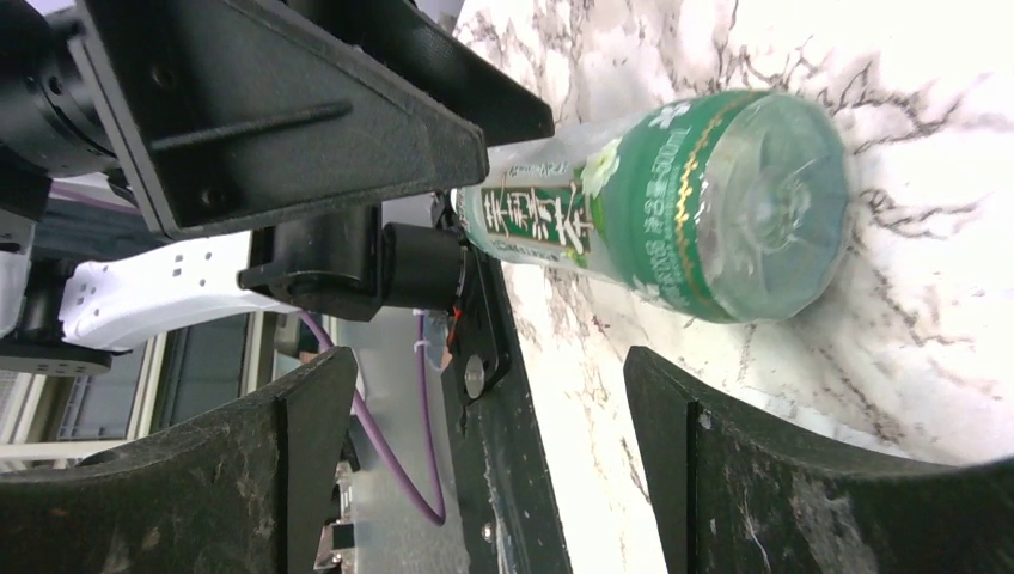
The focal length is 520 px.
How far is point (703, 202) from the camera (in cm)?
12.2
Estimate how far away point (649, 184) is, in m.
0.13
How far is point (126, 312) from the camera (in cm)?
36.1
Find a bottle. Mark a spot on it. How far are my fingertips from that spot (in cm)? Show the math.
Where the fingertips would meet: at (486, 354), depth ≈ 14.9 cm
Bottle: at (680, 200), depth ≈ 12.5 cm
Forward = object depth - fingertip depth = 12.5 - 14.9 = -2.4 cm
Right of the fingertips ≈ 4.8 cm
Down from the fingertips ≈ -4.0 cm
Total distance = √(forward² + right² + down²) = √((-2.4)² + 4.8² + (-4.0)²) = 6.7 cm
